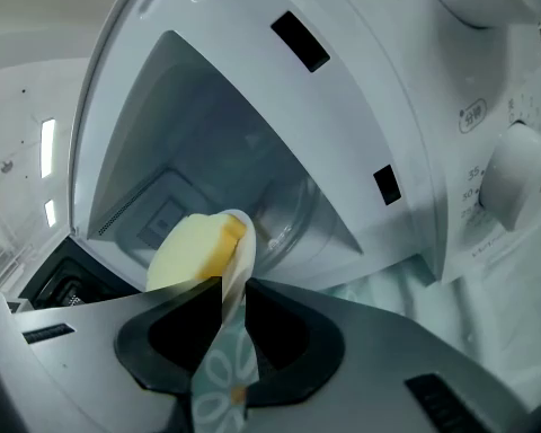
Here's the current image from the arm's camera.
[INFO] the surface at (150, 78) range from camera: 59 mm
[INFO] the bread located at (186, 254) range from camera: 136 mm
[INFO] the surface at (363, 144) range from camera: 73 mm
